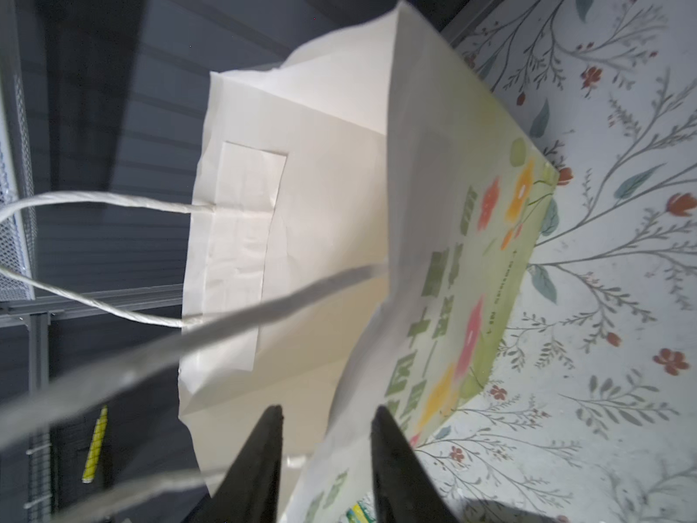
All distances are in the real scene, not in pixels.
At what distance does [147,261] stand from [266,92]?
65.5 centimetres

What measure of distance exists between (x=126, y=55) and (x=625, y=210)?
0.445 m

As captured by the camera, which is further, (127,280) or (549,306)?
(127,280)

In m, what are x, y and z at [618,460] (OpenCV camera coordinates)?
(0.215, 0.149, 0.255)

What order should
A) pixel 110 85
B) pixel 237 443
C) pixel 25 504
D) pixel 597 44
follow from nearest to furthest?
1. pixel 237 443
2. pixel 597 44
3. pixel 110 85
4. pixel 25 504

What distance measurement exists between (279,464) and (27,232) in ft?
1.017

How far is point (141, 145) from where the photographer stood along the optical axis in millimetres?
352

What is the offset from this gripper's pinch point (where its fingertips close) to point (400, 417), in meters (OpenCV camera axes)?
(0.033, 0.023, 0.052)

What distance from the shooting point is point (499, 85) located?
0.298 meters

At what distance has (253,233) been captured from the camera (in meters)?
0.197

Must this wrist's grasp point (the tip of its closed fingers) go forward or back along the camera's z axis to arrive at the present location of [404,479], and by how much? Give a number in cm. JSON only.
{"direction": "back", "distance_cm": 2.9}

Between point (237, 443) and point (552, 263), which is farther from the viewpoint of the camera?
point (552, 263)

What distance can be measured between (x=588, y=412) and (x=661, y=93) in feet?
0.780

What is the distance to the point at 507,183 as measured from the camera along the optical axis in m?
0.165

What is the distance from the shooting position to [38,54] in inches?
8.99

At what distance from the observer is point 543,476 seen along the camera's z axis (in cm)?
29.1

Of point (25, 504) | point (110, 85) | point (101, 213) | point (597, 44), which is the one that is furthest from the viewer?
point (25, 504)

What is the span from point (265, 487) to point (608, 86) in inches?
13.31

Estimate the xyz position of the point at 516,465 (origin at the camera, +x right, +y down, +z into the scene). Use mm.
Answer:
(164, 188, 305)

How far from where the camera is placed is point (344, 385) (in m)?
0.092

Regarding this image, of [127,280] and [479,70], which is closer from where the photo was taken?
[479,70]

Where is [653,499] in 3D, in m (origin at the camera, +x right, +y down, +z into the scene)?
(0.229, 0.168, 0.244)

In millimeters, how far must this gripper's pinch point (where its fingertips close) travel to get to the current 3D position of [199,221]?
134

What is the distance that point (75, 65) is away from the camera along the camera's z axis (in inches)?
9.71

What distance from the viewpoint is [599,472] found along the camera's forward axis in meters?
0.264

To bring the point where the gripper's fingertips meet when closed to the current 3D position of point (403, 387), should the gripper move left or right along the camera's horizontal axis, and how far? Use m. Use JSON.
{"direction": "right", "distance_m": 0.032}

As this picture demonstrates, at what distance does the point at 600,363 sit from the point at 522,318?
0.200ft
